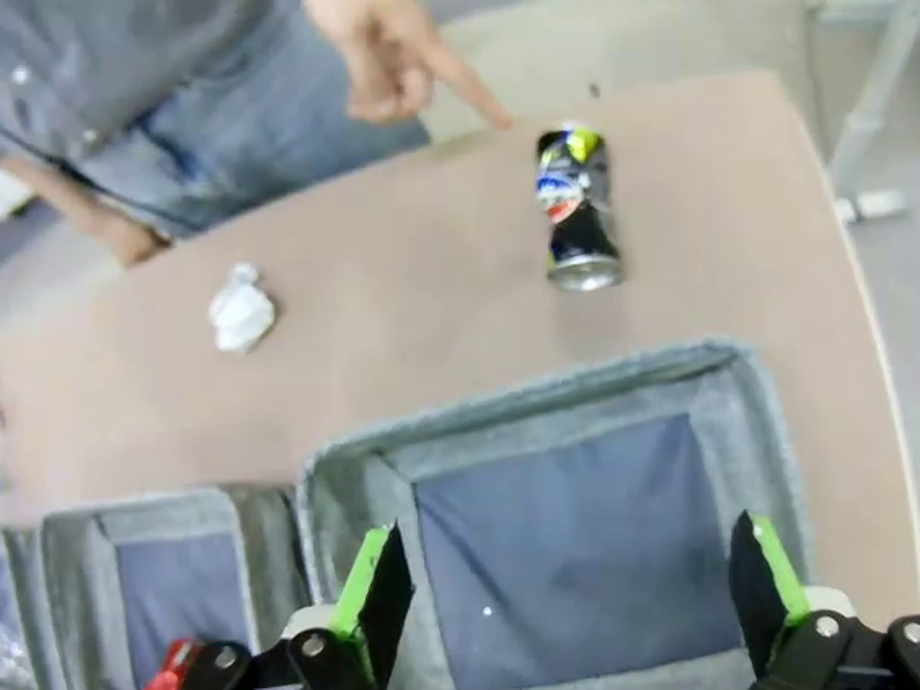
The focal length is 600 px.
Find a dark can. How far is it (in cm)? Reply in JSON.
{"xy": [576, 203], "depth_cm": 38.4}
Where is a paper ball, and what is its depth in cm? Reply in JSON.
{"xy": [242, 309], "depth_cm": 44.7}
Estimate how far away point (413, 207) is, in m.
0.470
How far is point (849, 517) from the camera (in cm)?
35.1
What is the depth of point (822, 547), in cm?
35.2
